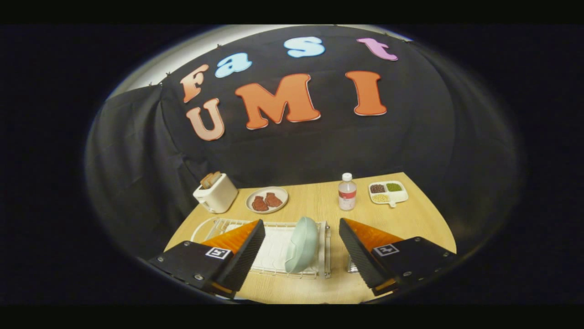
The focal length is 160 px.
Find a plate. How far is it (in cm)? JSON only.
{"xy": [278, 191], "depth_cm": 69.3}
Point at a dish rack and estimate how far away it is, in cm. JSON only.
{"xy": [270, 258], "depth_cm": 39.6}
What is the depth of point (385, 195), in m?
0.532
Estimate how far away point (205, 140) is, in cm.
71.4
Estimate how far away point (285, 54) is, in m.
0.433
